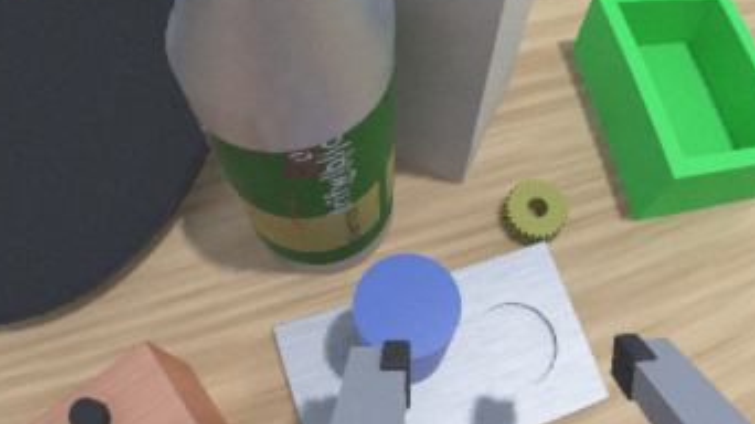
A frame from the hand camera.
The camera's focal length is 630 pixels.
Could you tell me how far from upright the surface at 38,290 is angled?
74 degrees
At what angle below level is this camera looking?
67 degrees
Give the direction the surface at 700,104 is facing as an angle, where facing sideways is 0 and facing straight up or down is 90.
90 degrees
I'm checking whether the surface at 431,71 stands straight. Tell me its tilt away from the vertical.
0 degrees
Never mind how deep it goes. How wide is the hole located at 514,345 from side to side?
1.5 inches
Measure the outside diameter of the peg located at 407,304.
1.4 inches
